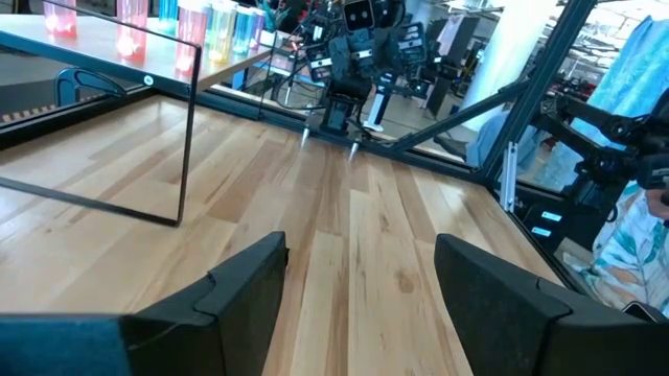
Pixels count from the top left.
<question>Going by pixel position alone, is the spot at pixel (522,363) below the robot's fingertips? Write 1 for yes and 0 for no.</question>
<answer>1.</answer>
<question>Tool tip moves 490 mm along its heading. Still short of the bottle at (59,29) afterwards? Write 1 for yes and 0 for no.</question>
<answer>0</answer>
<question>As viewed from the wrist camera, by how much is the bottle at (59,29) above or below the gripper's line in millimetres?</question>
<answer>Up: 89 mm.</answer>
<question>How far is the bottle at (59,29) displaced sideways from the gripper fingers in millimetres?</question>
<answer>Left: 264 mm.</answer>
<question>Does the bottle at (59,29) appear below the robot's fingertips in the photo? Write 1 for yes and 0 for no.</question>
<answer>0.</answer>
